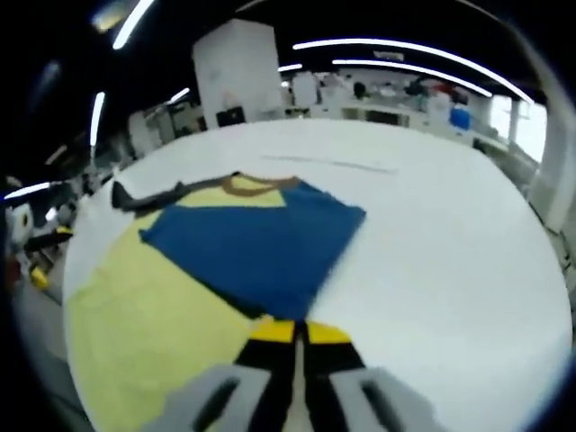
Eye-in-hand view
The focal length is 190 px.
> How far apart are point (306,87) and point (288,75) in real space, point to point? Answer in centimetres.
Around 358.7cm
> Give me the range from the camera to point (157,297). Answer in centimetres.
Around 14.6cm
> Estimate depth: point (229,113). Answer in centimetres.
Around 211.4cm
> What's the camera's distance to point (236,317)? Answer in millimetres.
Around 131mm
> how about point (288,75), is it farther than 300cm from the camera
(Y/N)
Y
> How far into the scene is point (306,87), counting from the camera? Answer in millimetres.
Around 1822mm
